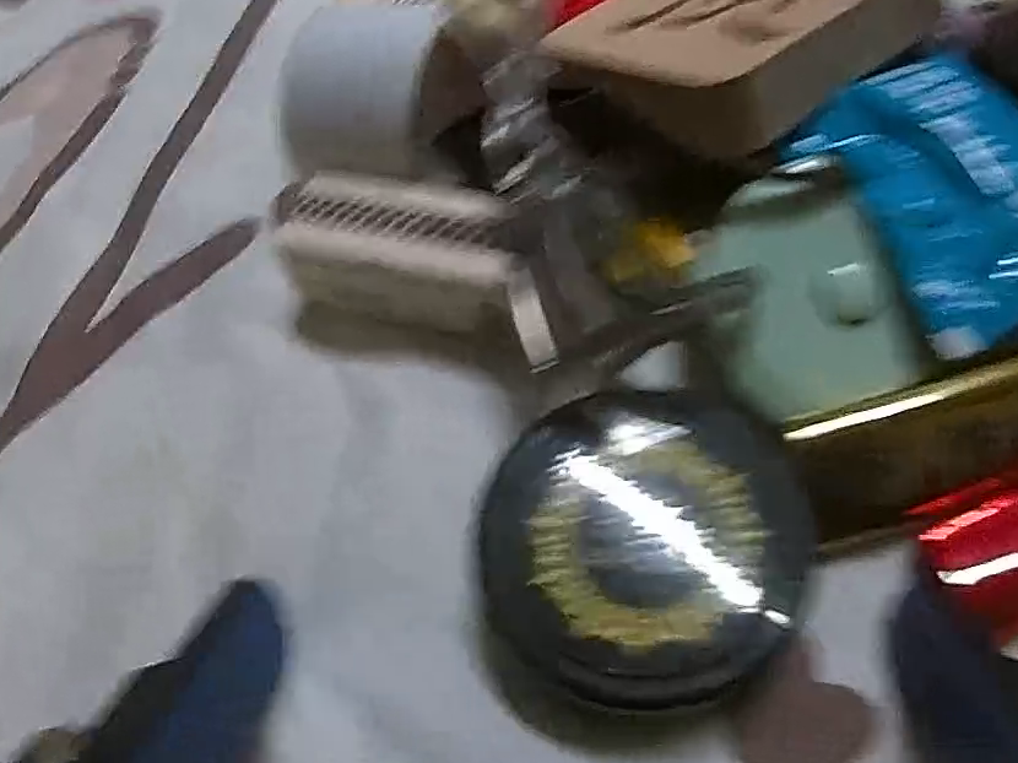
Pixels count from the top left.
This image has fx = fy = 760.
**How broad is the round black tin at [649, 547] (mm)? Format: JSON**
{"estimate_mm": 46}

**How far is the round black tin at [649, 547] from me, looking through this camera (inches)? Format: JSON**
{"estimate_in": 3.8}

